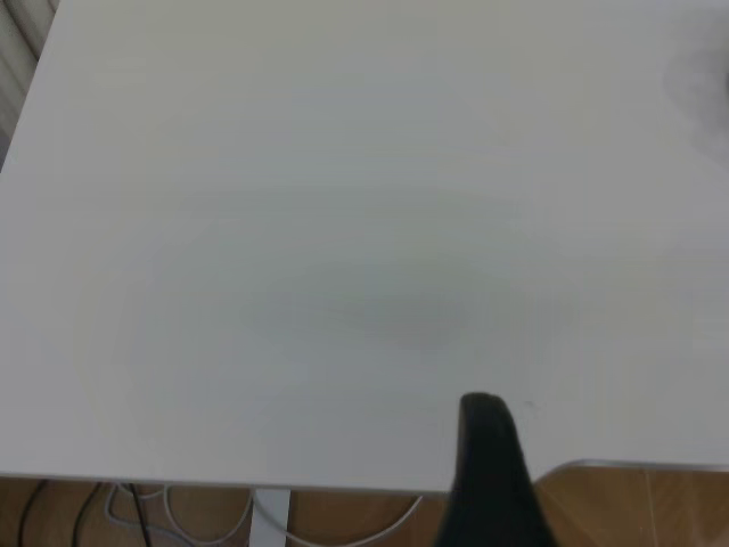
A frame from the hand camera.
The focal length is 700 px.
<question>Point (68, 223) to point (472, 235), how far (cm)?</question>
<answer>30.5</answer>
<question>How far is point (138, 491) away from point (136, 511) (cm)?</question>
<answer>3.4</answer>
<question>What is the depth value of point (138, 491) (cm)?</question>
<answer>131.8</answer>
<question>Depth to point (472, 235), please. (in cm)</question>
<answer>52.3</answer>
